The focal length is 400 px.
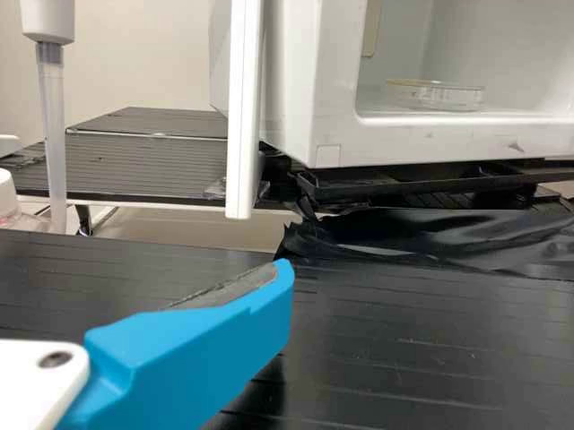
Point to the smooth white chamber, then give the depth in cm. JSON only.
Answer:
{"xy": [291, 81], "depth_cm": 29.8}

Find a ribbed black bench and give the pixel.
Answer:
[421,358]

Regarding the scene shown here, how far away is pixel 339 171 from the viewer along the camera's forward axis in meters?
0.325

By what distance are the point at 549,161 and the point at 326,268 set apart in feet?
0.957

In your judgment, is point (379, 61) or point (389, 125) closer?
point (389, 125)

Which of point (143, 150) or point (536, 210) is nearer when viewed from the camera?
point (536, 210)

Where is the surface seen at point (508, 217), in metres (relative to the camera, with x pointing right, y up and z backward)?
(0.198, -0.002, -0.362)

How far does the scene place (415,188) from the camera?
1.090 ft

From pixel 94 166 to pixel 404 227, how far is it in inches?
13.17

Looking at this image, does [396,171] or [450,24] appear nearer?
[396,171]

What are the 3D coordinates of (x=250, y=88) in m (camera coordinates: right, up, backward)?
(-0.028, 0.097, -0.309)

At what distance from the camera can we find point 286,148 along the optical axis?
0.320 metres

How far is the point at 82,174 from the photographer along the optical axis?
1.371 feet

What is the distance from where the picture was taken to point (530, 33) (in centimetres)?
44.2

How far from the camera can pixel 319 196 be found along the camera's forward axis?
309 mm

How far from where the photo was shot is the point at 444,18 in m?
0.556

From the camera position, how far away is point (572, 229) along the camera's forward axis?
34.8cm

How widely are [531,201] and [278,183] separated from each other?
0.251 meters

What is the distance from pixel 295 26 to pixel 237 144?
9.7 centimetres
